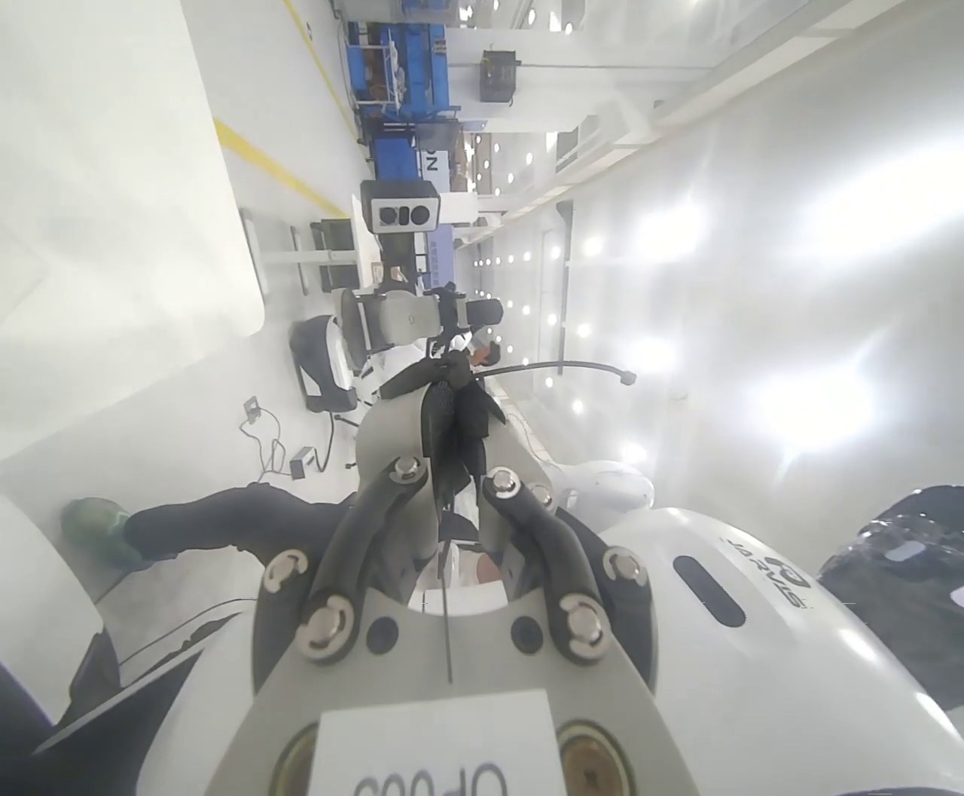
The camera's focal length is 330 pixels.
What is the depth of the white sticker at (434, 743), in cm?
4.6
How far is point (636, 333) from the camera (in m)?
5.040
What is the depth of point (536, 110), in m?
4.832
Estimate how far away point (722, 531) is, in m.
0.359
